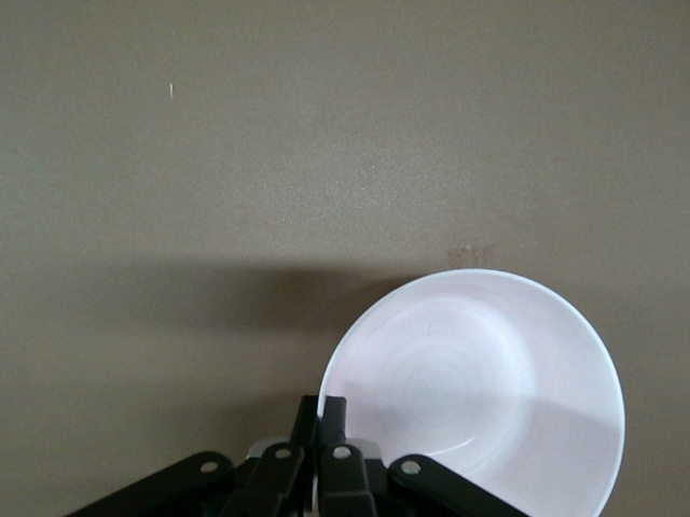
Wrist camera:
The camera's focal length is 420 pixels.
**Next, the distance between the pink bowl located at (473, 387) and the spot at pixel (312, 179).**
about 12 centimetres

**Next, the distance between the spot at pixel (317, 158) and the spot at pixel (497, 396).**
about 14 centimetres

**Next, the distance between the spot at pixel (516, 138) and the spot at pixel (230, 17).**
about 14 centimetres

